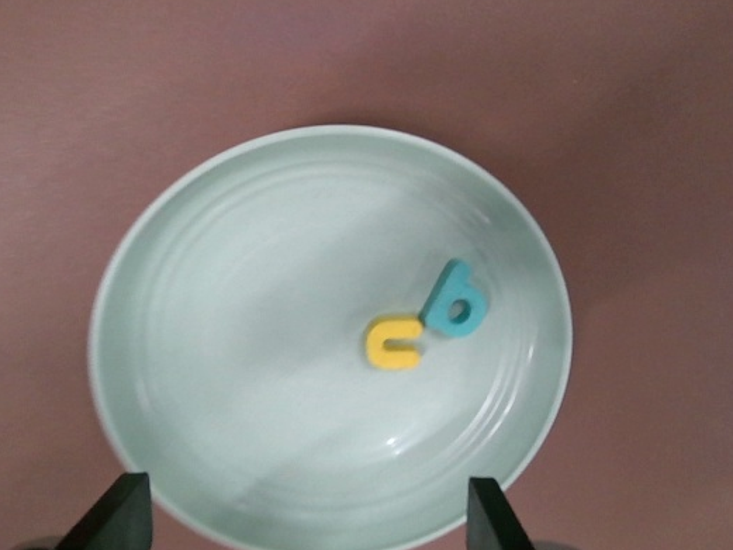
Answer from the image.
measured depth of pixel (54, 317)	9 inches
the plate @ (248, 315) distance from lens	9 inches
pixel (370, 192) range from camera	9 inches
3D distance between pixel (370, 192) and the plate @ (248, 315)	3 inches
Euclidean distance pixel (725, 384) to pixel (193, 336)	10 inches
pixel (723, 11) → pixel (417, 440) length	9 inches
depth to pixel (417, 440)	10 inches
